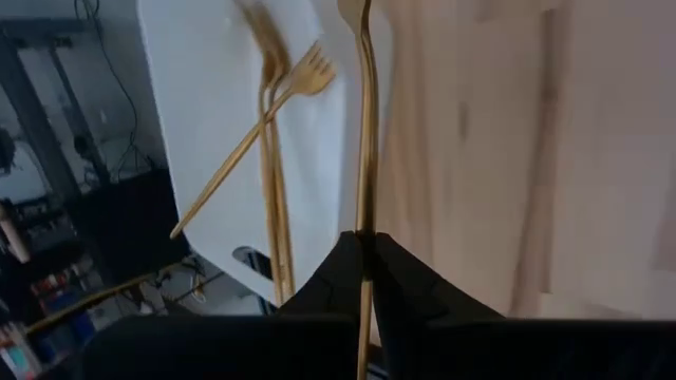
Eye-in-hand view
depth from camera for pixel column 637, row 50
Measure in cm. 14.3 centimetres, roughly.
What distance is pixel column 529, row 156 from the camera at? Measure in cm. About 18.2 centimetres from the camera.
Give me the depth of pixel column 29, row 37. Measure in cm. Estimated at 192.1 centimetres.
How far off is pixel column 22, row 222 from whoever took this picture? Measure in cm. That's 195.4 centimetres.
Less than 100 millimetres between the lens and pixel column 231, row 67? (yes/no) No.
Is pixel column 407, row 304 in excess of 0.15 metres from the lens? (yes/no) No.
